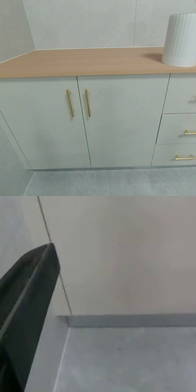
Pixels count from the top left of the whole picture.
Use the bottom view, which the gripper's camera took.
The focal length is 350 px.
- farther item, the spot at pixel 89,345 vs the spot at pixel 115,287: spot at pixel 89,345
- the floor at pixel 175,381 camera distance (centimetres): 78.4
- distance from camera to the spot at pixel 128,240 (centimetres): 64.9
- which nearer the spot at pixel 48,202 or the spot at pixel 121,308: spot at pixel 48,202
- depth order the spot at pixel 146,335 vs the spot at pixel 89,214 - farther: spot at pixel 146,335
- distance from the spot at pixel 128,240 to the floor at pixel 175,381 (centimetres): 35.2
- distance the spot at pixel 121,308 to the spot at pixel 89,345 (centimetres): 15.0
